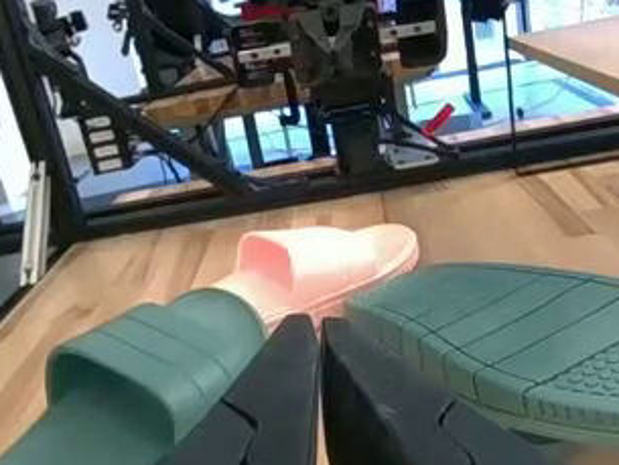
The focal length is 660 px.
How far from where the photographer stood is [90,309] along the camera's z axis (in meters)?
0.61

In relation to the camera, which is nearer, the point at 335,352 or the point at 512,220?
the point at 335,352

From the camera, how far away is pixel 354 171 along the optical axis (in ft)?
2.55

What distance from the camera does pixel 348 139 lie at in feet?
2.50

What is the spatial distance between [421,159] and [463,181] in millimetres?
60

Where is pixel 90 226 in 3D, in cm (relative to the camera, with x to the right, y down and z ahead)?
(-27.5, -0.8, 81.6)

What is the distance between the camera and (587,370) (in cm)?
28.1

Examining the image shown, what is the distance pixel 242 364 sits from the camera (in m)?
0.39

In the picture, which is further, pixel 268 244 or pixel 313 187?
pixel 313 187

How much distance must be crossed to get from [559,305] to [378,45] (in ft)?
1.04

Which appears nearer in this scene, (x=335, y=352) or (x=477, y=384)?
(x=335, y=352)

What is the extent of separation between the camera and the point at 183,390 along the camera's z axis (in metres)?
0.35

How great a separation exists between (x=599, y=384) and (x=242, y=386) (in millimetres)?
232

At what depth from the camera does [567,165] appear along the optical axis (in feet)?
2.43

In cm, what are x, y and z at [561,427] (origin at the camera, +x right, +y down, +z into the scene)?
(9.9, 7.7, 26.7)

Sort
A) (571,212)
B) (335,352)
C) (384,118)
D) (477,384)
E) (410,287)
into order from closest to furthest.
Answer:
1. (335,352)
2. (477,384)
3. (410,287)
4. (571,212)
5. (384,118)

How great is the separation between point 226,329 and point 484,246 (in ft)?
0.86

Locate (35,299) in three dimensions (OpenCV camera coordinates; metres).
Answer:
(-0.284, 0.069, 0.668)

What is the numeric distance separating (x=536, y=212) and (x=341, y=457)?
0.58m

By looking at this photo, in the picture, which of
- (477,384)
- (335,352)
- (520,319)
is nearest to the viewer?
(335,352)

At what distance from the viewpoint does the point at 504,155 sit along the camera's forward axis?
770 millimetres

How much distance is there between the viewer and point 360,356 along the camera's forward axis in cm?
8.9

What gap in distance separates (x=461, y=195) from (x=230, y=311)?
362mm
